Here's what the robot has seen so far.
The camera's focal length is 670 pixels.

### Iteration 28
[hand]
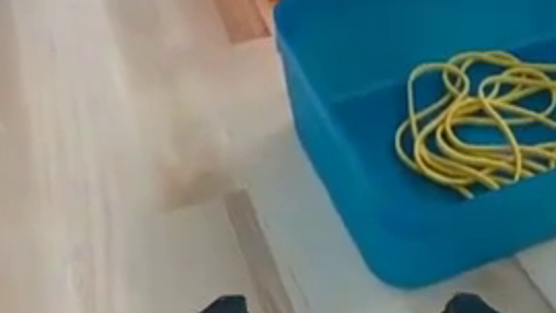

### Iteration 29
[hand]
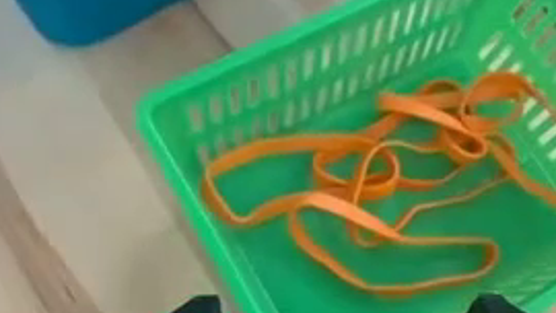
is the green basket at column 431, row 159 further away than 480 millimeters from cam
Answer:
No.
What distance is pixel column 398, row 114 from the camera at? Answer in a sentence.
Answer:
From the viewpoint of this photo, pixel column 398, row 114 is 256 millimeters away.
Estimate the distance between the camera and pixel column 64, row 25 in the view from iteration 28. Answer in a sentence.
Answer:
Pixel column 64, row 25 in the view from iteration 28 lies at roughly 382 millimeters from the camera.
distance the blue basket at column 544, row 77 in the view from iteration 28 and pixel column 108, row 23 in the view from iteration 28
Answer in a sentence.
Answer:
The 3D distance between the blue basket at column 544, row 77 in the view from iteration 28 and pixel column 108, row 23 in the view from iteration 28 comes to 235 millimeters.
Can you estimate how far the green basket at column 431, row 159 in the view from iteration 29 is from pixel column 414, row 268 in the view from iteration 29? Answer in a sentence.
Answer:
From pixel column 414, row 268 in the view from iteration 29 to the green basket at column 431, row 159 in the view from iteration 29 it is 43 millimeters.
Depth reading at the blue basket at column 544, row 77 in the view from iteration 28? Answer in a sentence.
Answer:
In camera coordinates, the blue basket at column 544, row 77 in the view from iteration 28 has a depth of 334 millimeters.
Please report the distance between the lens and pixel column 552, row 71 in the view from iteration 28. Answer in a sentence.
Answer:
Measured from the camera, pixel column 552, row 71 in the view from iteration 28 is 344 millimeters away.
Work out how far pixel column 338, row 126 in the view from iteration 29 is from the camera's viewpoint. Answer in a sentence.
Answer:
The distance from the camera to pixel column 338, row 126 in the view from iteration 29 comes out to 260 millimeters.
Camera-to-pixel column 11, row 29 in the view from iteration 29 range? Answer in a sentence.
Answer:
Along the camera's viewing axis, pixel column 11, row 29 in the view from iteration 29 is 270 millimeters out.
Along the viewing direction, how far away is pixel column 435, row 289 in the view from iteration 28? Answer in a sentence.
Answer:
The distance from the camera to pixel column 435, row 289 in the view from iteration 28 comes out to 269 millimeters.
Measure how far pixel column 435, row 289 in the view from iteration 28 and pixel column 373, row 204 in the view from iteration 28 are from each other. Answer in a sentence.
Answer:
The straight-line distance between pixel column 435, row 289 in the view from iteration 28 and pixel column 373, row 204 in the view from iteration 28 is 62 millimeters.
